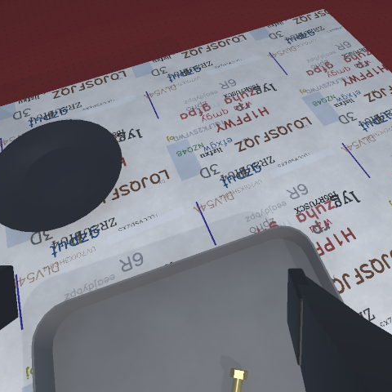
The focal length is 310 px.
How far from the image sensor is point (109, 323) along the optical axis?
36.7 centimetres

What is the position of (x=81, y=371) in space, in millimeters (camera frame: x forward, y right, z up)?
(347, -119, -186)

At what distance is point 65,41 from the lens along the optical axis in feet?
5.967

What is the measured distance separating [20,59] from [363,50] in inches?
70.72

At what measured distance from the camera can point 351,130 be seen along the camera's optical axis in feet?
1.508

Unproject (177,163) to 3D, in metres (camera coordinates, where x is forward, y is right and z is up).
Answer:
(0.469, -0.025, 0.049)

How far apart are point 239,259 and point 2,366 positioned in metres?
0.281

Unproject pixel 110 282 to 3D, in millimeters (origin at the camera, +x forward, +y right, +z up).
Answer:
(394, -101, -105)

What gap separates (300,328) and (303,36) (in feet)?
2.076

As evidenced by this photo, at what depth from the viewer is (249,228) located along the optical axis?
403 millimetres

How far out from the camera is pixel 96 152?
488 millimetres

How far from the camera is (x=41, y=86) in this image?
164.9 cm

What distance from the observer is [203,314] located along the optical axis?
0.356m

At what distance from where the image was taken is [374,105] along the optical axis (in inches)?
18.81

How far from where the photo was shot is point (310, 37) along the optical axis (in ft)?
1.898
